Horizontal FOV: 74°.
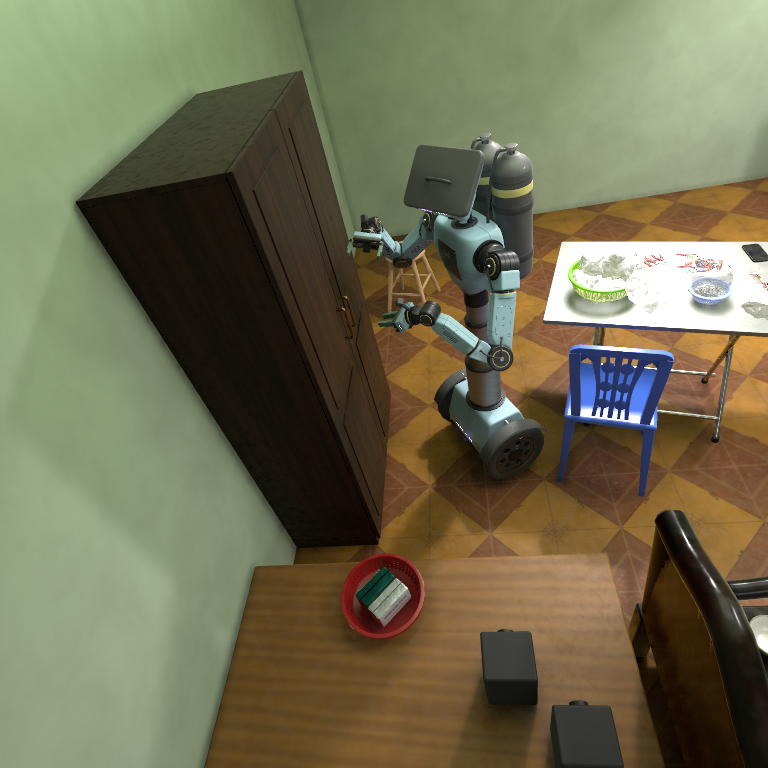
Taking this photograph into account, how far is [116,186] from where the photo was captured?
135.1 centimetres

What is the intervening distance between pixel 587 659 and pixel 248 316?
1523 mm

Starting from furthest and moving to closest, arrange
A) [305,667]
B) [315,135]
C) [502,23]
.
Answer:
[502,23]
[315,135]
[305,667]

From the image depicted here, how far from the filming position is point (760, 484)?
232.9 cm

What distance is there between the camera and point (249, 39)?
265.6 centimetres

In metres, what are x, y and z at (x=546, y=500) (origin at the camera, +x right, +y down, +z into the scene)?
(0.798, 0.572, 2.489)

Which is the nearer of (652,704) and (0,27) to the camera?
(0,27)

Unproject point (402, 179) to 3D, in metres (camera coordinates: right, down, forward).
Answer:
(0.159, -1.763, 4.372)

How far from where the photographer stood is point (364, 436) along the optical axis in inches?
91.03

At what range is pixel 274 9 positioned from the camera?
310.7 centimetres

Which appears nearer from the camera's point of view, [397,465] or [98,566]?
[98,566]

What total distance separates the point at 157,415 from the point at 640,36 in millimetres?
4086

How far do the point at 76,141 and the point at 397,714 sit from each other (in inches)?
76.00

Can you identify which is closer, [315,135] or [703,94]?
[315,135]

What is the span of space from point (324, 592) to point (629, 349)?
1.467m

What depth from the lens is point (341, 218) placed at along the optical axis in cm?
233.0

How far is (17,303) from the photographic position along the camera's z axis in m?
1.135

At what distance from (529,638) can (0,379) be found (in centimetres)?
150.1

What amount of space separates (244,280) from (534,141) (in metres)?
3.502

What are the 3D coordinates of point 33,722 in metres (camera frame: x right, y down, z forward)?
(-0.740, 0.715, 1.070)

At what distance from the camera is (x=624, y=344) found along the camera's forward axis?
314.1cm

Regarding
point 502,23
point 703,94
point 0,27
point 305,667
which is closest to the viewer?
point 0,27

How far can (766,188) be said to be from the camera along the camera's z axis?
4.063m
